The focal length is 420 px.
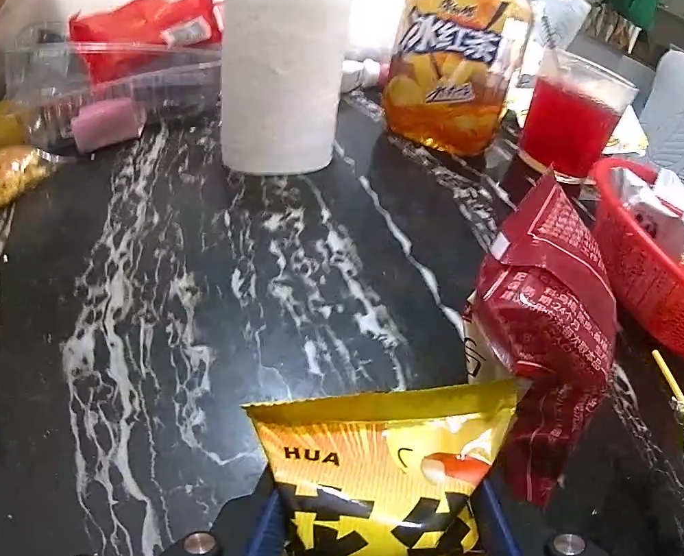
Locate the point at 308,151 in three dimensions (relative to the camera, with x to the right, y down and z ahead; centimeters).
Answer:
(-2.2, -8.1, 26.2)

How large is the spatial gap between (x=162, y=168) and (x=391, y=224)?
0.160 meters

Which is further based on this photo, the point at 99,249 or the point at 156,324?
the point at 99,249

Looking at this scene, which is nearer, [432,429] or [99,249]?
[432,429]

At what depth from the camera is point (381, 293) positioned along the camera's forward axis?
0.638 feet

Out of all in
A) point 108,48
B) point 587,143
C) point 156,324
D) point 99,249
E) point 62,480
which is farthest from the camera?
point 587,143

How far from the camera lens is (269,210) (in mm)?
235

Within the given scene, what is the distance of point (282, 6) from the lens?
0.191 m

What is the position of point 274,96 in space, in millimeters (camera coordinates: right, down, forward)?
(-40, -107, 229)

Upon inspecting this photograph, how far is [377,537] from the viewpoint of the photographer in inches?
3.24

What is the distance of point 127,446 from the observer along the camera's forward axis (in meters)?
0.126

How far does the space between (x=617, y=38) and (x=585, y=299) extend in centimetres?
262.9

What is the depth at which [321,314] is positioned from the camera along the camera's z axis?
181 mm

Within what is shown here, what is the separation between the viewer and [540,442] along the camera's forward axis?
11.3cm

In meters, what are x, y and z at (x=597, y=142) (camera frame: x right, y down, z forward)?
(0.208, -0.124, 0.295)

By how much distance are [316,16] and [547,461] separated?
9.27 inches

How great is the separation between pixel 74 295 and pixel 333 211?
14.6cm

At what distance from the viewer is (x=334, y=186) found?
262 mm

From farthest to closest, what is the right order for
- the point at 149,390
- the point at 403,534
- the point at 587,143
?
the point at 587,143 → the point at 149,390 → the point at 403,534

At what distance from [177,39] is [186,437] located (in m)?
0.332

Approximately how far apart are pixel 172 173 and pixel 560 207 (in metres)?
0.233

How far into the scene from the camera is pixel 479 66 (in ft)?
0.876
